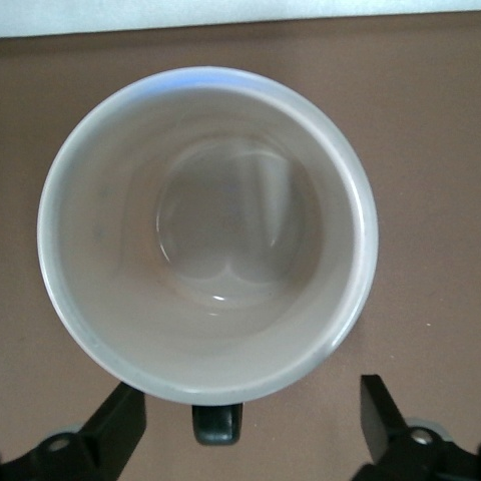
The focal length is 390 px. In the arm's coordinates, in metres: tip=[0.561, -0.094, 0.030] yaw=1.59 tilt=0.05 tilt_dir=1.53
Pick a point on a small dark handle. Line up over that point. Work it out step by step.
Small dark handle: at (218, 423)
Spot straight below the gripper: (253, 383)
Gap right in the picture ≈ -0.012 m
Gap up in the picture ≈ 0.002 m
Picture right, in the arm's axes = (cos(yaw), sin(yaw)) = (cos(1.59), sin(1.59)) = (-0.019, 1.000)
Picture up, in the arm's axes = (-sin(yaw), cos(yaw)) = (-1.000, -0.019)
Move = gap right · picture right + gap up · picture up = -0.012 · (-0.019, 1.000) + 0.002 · (-1.000, -0.019) = (-0.002, -0.012) m
Goal = tip + move = (0.561, -0.094) + (-0.002, -0.012) = (0.559, -0.106) m
Distance to move = √((-0.002)² + (-0.012)²) = 0.012 m
Lined up before the move (within 0.02 m)? 0.012 < 0.02, so yes
